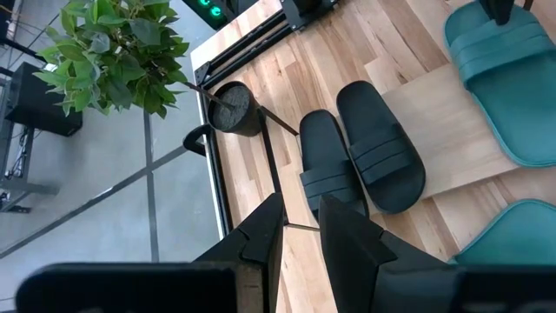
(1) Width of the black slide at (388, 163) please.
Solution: Around 3.4 in.
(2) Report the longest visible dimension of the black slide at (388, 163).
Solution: Around 9.4 in.
